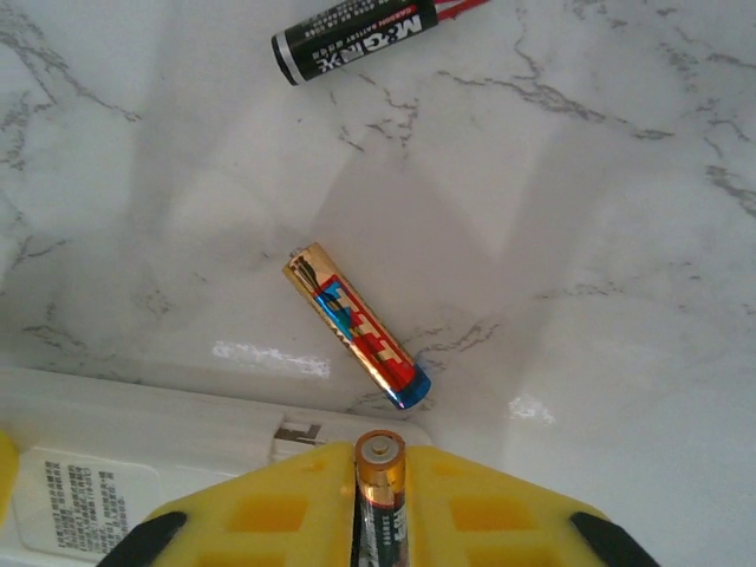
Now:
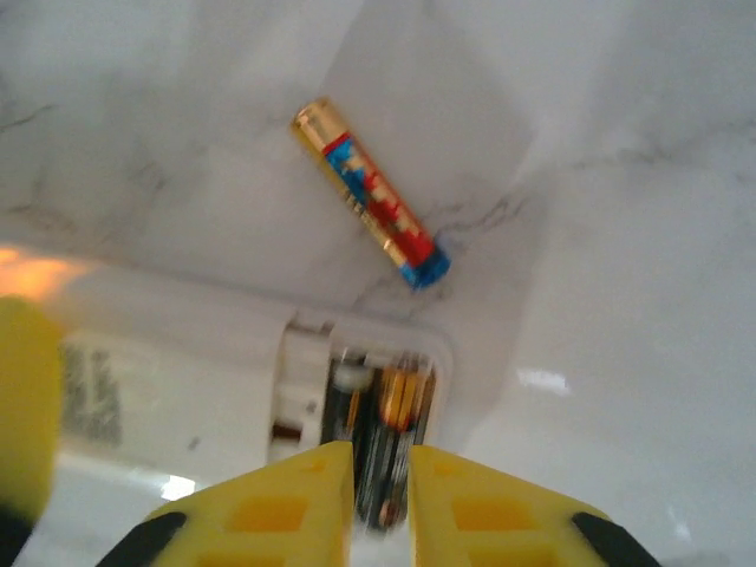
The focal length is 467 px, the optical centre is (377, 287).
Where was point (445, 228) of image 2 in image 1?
[426, 349]
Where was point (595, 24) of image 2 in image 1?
[549, 181]
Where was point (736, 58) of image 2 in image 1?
[669, 211]
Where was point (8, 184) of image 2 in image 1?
[22, 308]
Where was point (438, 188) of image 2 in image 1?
[418, 315]
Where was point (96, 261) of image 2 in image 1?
[102, 376]
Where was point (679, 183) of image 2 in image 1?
[631, 312]
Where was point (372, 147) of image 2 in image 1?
[358, 280]
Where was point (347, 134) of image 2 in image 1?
[335, 276]
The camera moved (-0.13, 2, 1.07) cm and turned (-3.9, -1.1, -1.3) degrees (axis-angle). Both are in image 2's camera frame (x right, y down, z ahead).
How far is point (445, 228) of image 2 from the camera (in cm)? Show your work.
Same point in image 1: (426, 349)
Lens distortion: small
Without the rotation = (426, 349) rotated by (3.9, 1.1, 1.3) degrees = (434, 318)
Shift in y = 318 − 228 = 90 px
Pixels from centre = 318 − 287 = 31 px
Depth = (focal length × move down − pixels from centre × move ahead) ÷ shift = (467 × 2 − 31 × 1.07) ÷ 90 = (934 − 33.17) ÷ 90 = 900.83 ÷ 90 = 10.0 cm
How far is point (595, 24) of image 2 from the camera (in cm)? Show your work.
Same point in image 1: (549, 181)
Lens distortion: small
Without the rotation = (549, 181) rotated by (3.9, 1.1, 1.3) degrees = (565, 150)
Shift in y = 150 − 24 = 126 px
Pixels from centre = 150 − 287 = -137 px
Depth = (focal length × move down − pixels from centre × move ahead) ÷ shift = (467 × 2 − (-137) × 1.07) ÷ 126 = (934 − (-146.59)) ÷ 126 = 1080.59 ÷ 126 = 8.6 cm
